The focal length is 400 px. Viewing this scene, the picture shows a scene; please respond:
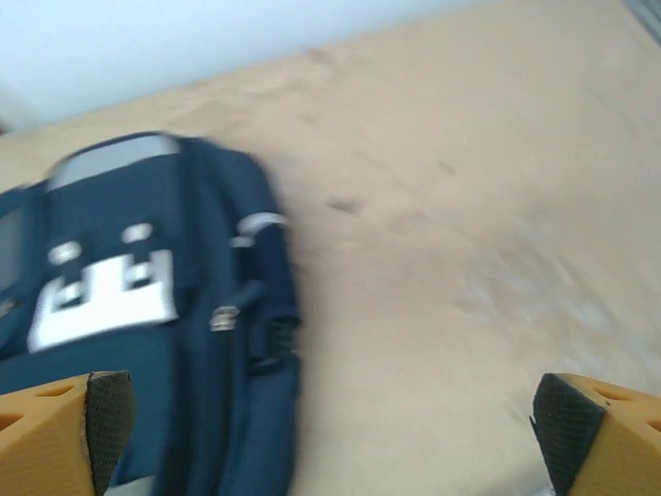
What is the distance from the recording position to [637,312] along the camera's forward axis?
0.902ft

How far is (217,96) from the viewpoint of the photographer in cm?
52.8

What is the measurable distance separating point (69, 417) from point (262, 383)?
205 millimetres

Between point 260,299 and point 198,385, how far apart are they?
72 millimetres

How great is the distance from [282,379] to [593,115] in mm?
360

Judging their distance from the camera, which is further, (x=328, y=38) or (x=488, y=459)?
(x=328, y=38)

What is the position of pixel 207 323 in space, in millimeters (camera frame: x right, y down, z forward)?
(-88, 54, 282)

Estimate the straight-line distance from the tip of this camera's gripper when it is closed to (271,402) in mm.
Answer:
190

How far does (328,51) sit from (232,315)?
39.0cm

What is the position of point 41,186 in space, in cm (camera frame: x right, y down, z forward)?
(-28.4, -5.9, 38.9)

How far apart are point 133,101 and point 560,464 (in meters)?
0.64

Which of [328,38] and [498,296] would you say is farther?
[328,38]

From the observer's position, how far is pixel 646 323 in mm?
270

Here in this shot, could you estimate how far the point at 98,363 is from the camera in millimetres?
270

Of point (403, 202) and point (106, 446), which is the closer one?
point (106, 446)

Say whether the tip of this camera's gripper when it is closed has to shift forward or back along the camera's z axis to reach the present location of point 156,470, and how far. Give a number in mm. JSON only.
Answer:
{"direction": "forward", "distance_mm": 137}

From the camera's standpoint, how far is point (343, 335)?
318 millimetres

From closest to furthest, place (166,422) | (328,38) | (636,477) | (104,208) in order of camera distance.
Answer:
1. (636,477)
2. (166,422)
3. (104,208)
4. (328,38)

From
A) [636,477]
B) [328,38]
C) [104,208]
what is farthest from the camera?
[328,38]

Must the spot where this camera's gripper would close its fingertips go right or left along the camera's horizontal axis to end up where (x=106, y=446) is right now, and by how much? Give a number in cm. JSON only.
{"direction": "left", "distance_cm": 4.9}

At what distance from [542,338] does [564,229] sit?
94 millimetres

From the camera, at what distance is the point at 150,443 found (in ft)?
0.78

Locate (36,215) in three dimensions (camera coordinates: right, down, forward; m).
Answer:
(-0.273, -0.029, 0.368)

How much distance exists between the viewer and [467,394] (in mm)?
274

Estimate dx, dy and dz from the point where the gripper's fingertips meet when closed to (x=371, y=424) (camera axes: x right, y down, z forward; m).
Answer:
(0.026, 0.087, 0.186)

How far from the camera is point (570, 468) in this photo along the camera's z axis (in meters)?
0.08

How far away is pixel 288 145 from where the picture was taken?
1.462 feet
